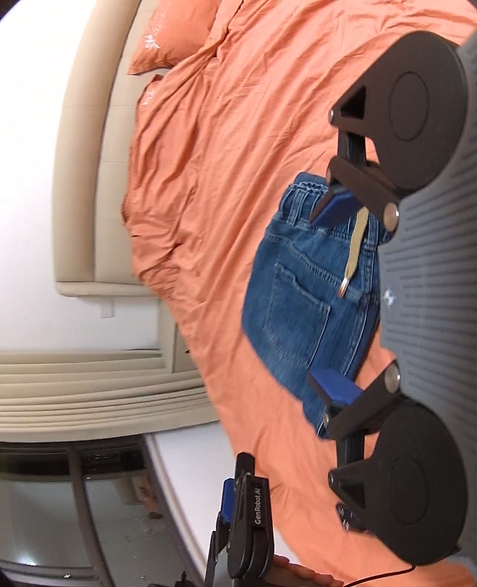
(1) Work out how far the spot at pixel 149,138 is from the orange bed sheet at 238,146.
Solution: 45.5cm
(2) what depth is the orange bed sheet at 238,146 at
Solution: 56.7cm
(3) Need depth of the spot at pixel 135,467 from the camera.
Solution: 138.9cm
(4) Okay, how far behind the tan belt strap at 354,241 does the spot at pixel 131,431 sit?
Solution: 89.6cm
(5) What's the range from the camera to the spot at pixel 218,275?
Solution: 67.5cm
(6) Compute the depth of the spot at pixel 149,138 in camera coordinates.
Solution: 80.8cm
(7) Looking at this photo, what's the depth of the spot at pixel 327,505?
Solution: 36.2cm
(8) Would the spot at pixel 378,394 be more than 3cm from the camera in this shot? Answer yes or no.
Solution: Yes
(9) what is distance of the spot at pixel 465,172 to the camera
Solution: 3.2cm
